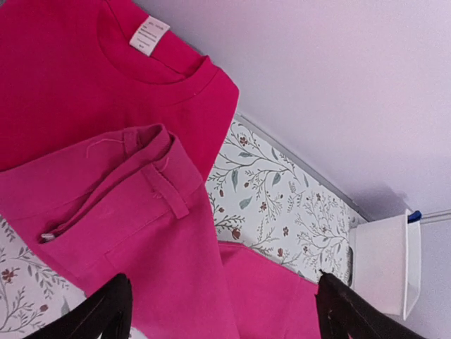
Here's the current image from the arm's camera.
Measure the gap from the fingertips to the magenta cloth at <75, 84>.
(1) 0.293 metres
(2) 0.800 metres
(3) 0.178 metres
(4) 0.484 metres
(3)
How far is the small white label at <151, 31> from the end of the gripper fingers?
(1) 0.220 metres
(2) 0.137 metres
(1)
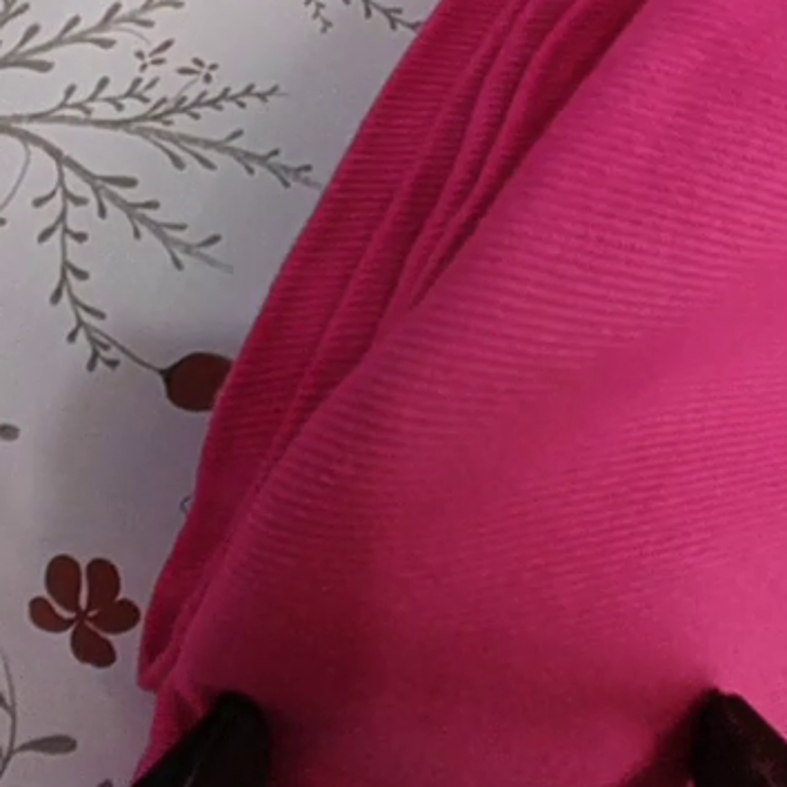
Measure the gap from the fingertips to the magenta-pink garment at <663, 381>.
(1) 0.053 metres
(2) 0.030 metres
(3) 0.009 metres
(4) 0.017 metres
(1)
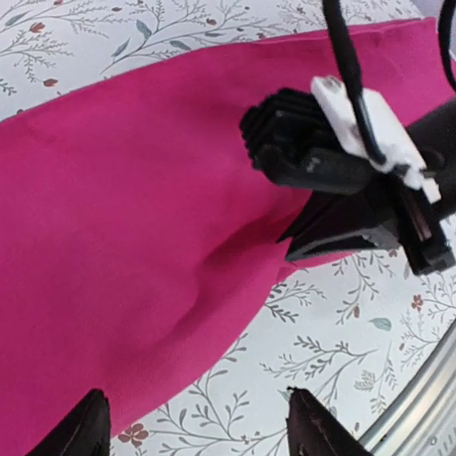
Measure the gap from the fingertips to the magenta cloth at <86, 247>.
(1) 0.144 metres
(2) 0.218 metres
(1)
